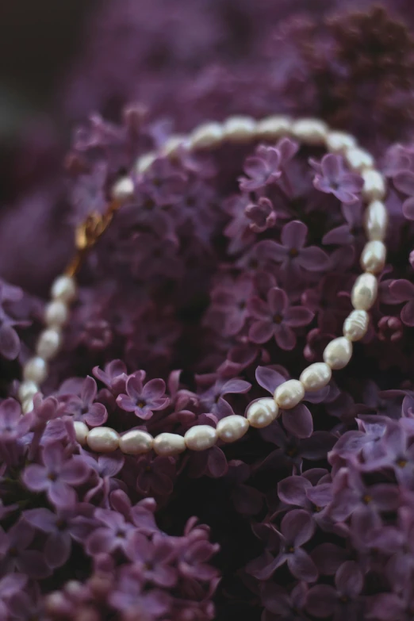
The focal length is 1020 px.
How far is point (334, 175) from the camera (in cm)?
18.4
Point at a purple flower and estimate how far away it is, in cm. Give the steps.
Location: (287, 548)
Opposite edges: (267, 579), (308, 513)
Size in pixels = √((308 − 267)² + (579 − 513)²) = 78 px
Real size ≈ 1.2 cm
Distance = focal length × real size / size in pixels = 1020 × 1.2 / 78 = 15.7 cm
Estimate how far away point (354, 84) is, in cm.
21.5
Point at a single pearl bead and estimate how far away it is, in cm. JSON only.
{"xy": [376, 220], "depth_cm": 18.2}
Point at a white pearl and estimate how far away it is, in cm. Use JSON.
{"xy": [364, 292], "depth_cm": 17.7}
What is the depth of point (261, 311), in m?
0.179
